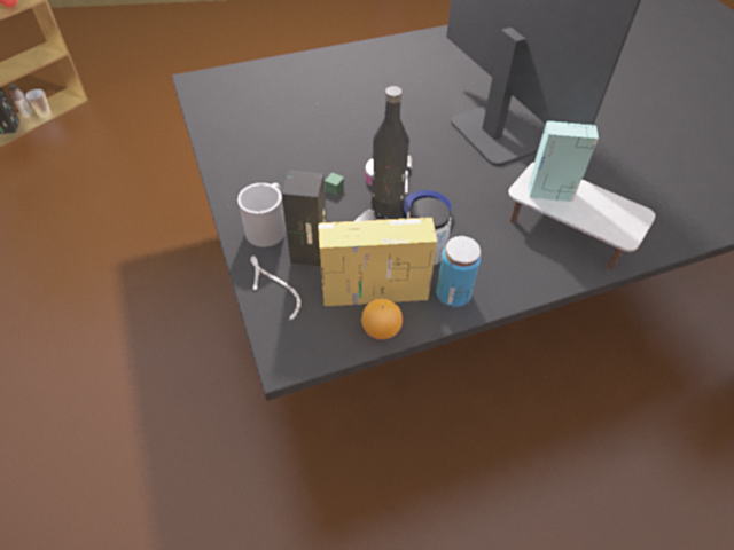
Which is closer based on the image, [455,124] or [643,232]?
[643,232]

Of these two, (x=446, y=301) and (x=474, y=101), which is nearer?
(x=446, y=301)

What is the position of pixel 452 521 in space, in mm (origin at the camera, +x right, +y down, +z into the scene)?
(222, 642, 1506)

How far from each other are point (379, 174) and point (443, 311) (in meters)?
0.323

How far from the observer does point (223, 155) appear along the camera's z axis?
4.761 ft

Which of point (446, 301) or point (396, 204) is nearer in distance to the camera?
point (446, 301)

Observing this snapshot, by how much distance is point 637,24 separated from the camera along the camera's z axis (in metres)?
1.895

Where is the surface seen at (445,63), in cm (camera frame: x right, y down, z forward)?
(23.5, -63.2, 173.2)

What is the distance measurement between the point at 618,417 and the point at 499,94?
99.6cm

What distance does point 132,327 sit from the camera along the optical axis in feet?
6.154

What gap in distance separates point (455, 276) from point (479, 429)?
748mm

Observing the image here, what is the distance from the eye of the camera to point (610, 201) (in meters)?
1.248

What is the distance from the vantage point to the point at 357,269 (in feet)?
3.543

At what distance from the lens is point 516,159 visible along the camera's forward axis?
4.755 feet

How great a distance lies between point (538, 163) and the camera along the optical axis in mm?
1188

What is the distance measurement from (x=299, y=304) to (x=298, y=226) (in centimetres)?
15.5

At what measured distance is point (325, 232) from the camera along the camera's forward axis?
1.048 metres
